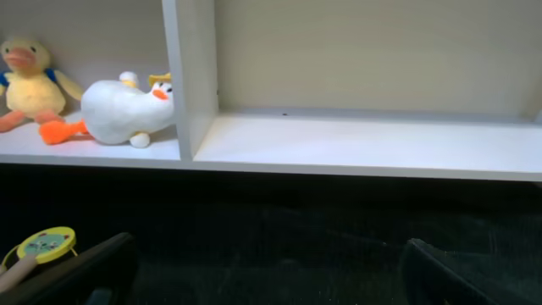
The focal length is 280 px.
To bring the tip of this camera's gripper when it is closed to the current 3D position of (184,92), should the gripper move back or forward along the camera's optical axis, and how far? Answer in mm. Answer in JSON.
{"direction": "forward", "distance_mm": 182}

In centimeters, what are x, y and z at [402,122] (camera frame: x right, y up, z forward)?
(21.3, 5.2, 44.1)

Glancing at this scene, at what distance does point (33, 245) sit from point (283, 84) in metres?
0.389

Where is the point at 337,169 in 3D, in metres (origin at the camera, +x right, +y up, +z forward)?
(0.077, -0.017, 0.314)

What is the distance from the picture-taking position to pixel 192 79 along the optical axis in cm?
31.0

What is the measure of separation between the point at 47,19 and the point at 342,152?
471 millimetres

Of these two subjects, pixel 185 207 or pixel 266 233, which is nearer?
pixel 266 233

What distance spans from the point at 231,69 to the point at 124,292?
1.352 feet

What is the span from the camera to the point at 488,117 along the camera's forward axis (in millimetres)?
477

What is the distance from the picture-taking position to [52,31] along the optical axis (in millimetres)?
419

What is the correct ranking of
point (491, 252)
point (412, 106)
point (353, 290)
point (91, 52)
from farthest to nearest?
point (412, 106) → point (91, 52) → point (491, 252) → point (353, 290)

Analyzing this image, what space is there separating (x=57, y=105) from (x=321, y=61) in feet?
1.337

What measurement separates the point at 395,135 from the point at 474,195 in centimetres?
15.4

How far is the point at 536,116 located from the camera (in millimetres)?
473

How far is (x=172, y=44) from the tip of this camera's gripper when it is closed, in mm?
231

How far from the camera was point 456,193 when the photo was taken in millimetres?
412

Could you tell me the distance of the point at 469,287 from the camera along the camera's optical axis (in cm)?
7.0

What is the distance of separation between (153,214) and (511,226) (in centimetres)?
46.0

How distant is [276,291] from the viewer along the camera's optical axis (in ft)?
0.869

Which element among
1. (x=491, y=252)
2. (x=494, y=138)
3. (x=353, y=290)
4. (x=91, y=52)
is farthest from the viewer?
(x=91, y=52)

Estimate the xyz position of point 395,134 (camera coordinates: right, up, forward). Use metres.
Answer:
(0.182, 0.030, 0.400)

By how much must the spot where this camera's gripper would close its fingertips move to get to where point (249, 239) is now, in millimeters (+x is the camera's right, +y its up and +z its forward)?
(-24, -68, 224)

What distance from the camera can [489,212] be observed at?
376mm

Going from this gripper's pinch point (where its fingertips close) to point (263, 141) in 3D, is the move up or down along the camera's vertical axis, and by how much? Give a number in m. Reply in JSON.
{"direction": "up", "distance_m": 0.049}

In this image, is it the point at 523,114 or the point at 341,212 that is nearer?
the point at 341,212

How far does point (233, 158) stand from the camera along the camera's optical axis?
0.318 metres

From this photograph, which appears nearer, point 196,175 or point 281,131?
point 281,131
